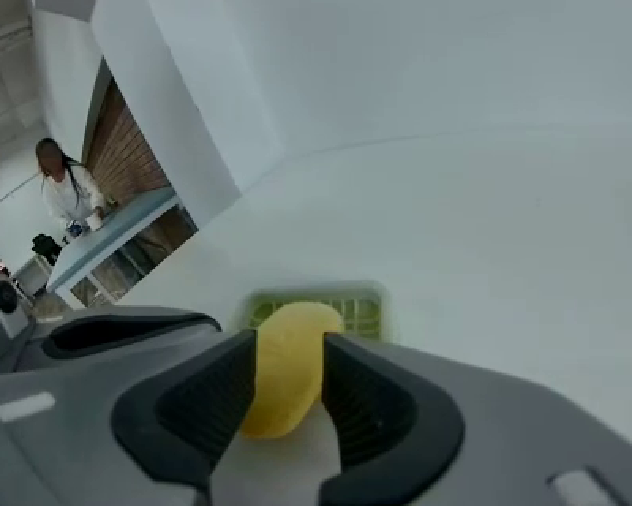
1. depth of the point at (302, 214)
About 35.2 cm
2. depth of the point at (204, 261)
About 33.6 cm
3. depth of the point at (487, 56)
About 26.5 cm
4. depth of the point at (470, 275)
About 18.3 cm
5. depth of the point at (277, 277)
About 26.3 cm
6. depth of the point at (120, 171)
About 160.0 cm
